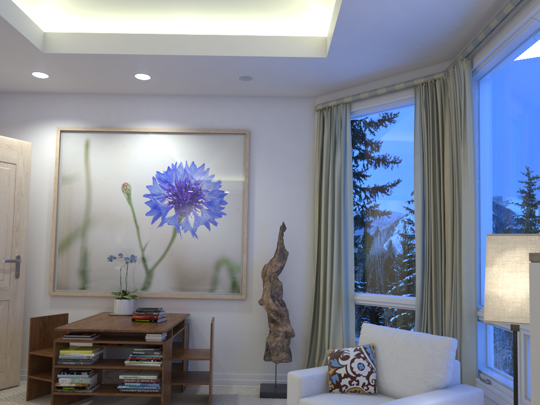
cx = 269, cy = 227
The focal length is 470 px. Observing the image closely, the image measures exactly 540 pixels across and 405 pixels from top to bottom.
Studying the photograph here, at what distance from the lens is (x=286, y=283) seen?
13.1ft

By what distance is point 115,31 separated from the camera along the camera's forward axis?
3.41m

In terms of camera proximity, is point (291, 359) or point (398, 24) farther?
point (291, 359)

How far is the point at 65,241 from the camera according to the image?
4.03 metres

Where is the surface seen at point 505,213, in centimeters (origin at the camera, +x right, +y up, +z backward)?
(133, 8, -264)

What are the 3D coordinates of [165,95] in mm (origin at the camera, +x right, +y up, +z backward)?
(-917, 1166, -4112)

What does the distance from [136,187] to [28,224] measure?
0.98 metres

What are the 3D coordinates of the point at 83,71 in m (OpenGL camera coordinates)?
(-1.45, 1.21, -3.62)

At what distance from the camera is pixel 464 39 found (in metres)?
2.97

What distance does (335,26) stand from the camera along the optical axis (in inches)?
111

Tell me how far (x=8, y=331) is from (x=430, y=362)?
10.6ft

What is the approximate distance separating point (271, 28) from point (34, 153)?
233 centimetres

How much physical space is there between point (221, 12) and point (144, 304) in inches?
94.6

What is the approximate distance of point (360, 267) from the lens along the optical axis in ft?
12.4

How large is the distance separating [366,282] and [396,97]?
1.44 m

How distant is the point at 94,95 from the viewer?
13.5 ft

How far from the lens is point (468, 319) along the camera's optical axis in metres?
2.83

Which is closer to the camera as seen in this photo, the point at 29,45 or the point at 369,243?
the point at 29,45

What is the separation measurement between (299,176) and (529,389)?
7.88 ft

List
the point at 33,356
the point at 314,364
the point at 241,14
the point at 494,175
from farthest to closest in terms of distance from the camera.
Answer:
the point at 314,364
the point at 33,356
the point at 241,14
the point at 494,175

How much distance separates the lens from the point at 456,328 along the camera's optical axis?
2.98 m

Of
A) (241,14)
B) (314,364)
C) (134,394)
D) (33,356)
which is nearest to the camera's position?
(134,394)

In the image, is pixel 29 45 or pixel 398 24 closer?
pixel 398 24
